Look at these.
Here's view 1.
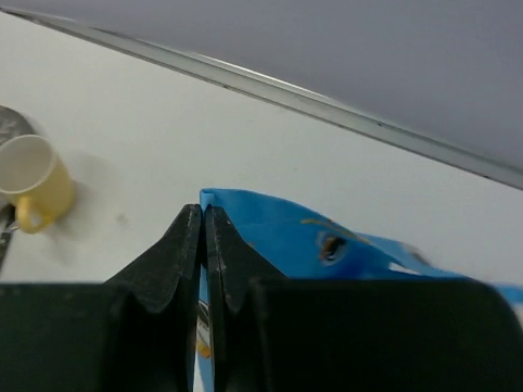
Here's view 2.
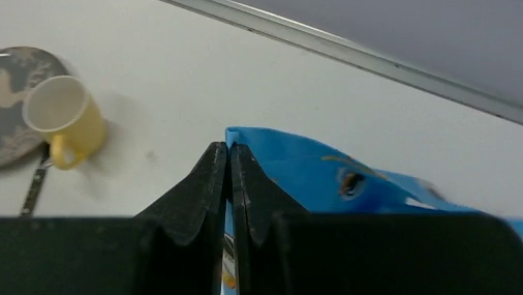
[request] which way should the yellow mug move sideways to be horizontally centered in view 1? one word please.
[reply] Right
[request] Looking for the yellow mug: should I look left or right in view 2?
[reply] Left
